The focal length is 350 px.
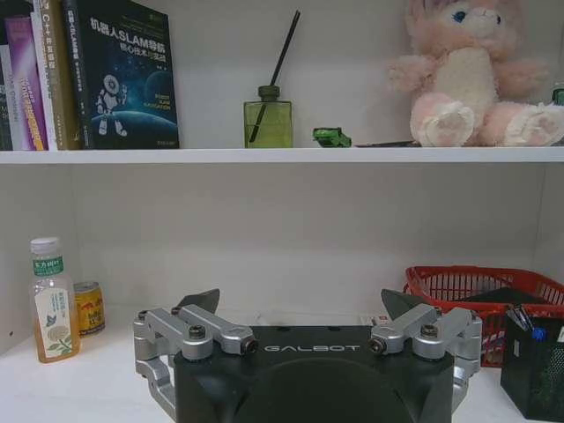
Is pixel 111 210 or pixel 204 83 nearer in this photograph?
pixel 204 83

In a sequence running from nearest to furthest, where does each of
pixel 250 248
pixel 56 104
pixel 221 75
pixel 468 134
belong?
pixel 468 134 → pixel 56 104 → pixel 221 75 → pixel 250 248

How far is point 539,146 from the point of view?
0.46 metres

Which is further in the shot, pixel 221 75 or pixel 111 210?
pixel 111 210

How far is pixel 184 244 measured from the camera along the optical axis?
74.9 centimetres

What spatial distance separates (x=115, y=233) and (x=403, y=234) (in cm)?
61.5

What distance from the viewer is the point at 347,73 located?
25.62 inches

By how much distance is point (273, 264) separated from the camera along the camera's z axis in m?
0.73

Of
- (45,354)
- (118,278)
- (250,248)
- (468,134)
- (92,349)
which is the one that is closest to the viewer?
(468,134)

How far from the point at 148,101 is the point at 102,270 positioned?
0.40 m

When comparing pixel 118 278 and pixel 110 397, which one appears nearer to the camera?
pixel 110 397

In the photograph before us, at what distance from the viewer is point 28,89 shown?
0.55 m

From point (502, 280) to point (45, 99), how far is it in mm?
870

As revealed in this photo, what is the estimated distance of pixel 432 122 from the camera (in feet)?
1.50

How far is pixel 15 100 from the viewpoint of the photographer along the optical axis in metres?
0.56

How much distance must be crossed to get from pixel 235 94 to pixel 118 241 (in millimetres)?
412

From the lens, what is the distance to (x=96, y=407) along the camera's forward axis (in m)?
0.46

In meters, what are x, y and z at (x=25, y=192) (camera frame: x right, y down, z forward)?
(-0.479, -0.044, 0.636)

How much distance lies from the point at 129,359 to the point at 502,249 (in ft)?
2.35

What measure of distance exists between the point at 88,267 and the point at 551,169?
3.175ft

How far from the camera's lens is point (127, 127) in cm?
58.6

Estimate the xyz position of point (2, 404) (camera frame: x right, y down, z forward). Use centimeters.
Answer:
(-38.6, 25.7, 47.2)

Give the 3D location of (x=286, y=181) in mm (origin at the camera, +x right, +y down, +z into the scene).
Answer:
(5, -69, 700)
